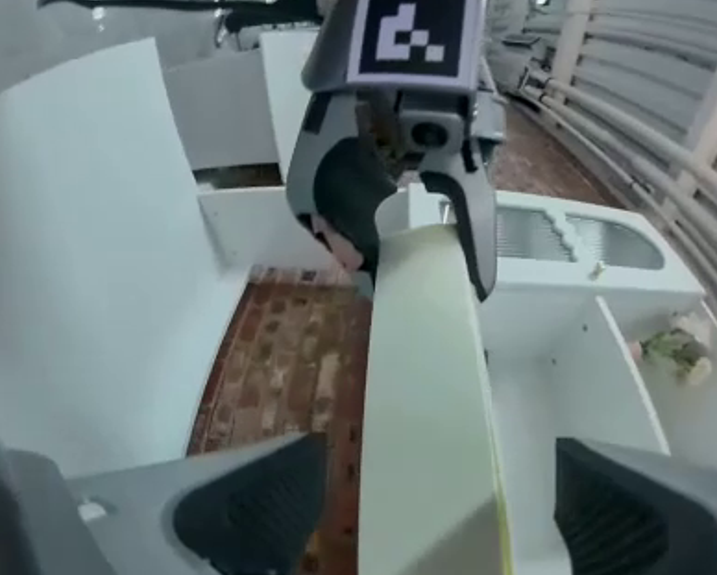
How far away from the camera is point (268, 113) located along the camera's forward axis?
105.1 centimetres

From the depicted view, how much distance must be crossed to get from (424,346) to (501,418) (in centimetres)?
46.9

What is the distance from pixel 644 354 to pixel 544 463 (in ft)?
0.999

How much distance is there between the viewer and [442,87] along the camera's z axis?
111 millimetres

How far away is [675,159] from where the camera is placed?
0.726 metres

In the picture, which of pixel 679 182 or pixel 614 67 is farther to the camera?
pixel 614 67

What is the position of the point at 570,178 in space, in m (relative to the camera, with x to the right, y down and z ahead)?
(1.258, -0.702, 1.338)

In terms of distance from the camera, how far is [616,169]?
1.140 m

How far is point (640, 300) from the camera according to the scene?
0.356 meters

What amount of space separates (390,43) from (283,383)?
0.674m

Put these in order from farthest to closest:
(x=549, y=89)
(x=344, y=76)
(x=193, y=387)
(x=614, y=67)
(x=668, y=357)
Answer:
(x=549, y=89) > (x=614, y=67) > (x=193, y=387) > (x=668, y=357) > (x=344, y=76)

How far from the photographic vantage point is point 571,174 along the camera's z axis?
54.16 inches

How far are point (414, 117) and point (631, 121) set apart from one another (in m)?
1.928

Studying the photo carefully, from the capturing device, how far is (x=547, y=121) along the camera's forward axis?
2041 mm

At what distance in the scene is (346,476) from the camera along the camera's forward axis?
508 mm

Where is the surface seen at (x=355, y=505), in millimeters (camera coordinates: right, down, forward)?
(-27, 418, 468)

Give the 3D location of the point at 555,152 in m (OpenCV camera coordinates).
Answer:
(1.398, -1.041, 1.624)

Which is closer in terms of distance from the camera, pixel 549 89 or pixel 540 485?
pixel 540 485

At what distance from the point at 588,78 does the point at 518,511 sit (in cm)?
339.6

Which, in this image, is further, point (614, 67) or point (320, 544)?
point (614, 67)

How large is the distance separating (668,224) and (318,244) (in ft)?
5.243

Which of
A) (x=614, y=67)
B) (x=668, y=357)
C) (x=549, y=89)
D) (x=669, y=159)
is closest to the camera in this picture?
(x=668, y=357)

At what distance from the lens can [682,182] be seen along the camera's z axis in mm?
771
